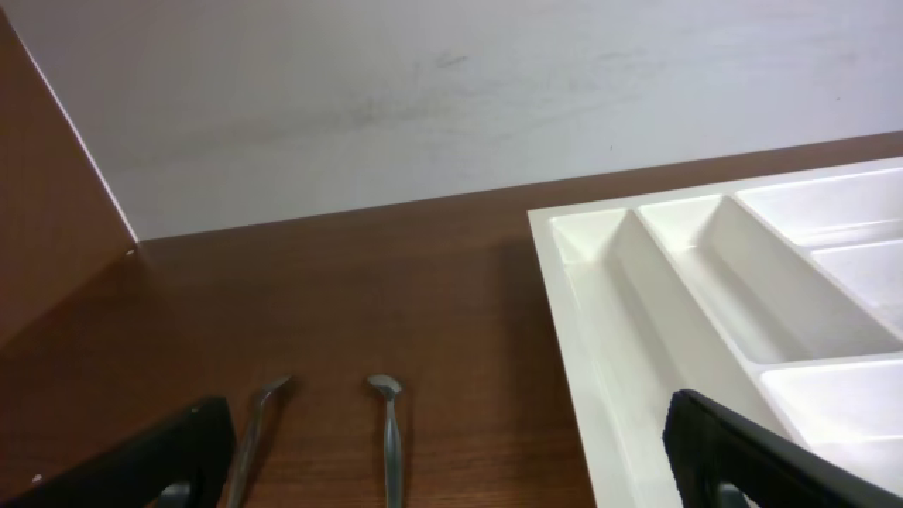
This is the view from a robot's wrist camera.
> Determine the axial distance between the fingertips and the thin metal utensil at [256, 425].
16.6 centimeters
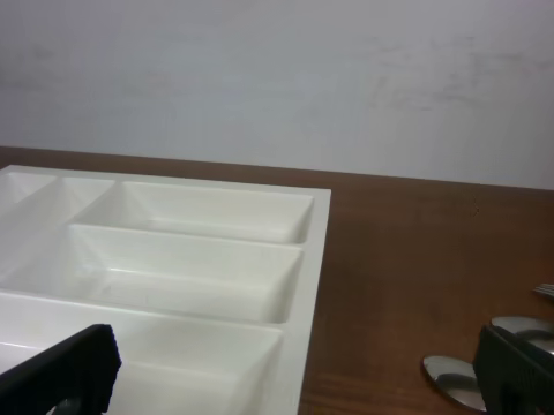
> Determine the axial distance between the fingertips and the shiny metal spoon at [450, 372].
13.6 centimeters
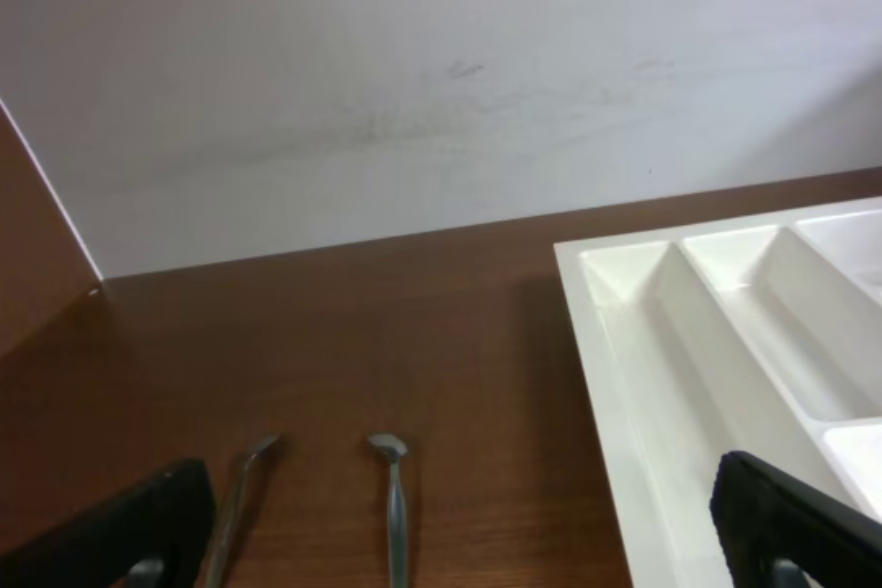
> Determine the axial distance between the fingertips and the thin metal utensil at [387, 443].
18.8 centimeters
